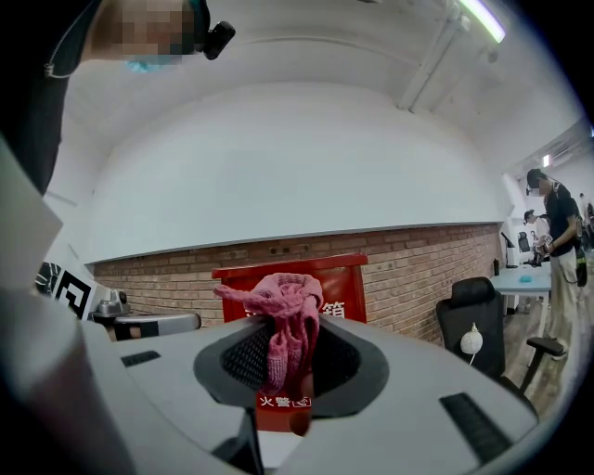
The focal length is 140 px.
1. Work out how far the spot at (317,130) is from the spot at (349,133). Use centimetres. Number only.
24.0
2. At what distance from the camera does the spot at (209,144) appear in centimetres? Number only.
80.1
3. Give me the range from the camera to the spot at (317,130). Use centimetres. Number only.
83.3
4. From the spot at (216,239), how far is the spot at (403,243) in centimetres? Number only.
117.4
